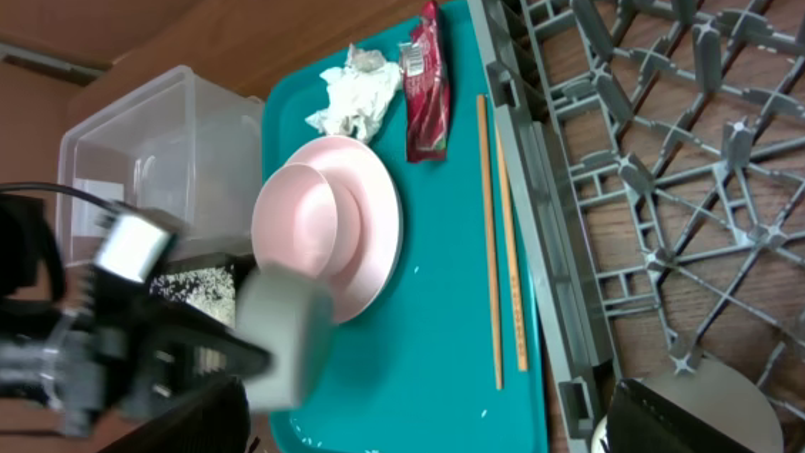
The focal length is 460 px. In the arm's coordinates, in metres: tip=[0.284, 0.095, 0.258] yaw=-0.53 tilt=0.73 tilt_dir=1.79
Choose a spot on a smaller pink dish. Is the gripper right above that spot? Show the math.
Smaller pink dish: pixel (317, 222)
Going straight down, the gripper lands at: (625, 313)
Error right in the image ≈ -0.281 m
Error up in the image ≈ 0.074 m
Image right, in the arm's axes = (cos(yaw), sin(yaw)) = (cos(-0.53), sin(-0.53)) = (0.863, -0.506)
Image up, in the arm's axes = (-sin(yaw), cos(yaw)) = (0.506, 0.863)
Move = error right · image right + error up · image up = -0.281 · (0.863, -0.506) + 0.074 · (0.506, 0.863) = (-0.205, 0.206) m
Goal = tip + move = (0.284, 0.095) + (-0.205, 0.206) = (0.079, 0.301) m
Distance to move = √((-0.205)² + 0.206²) = 0.291 m
Lined up (within 0.02 m)? 0.291 ≥ 0.02, so no
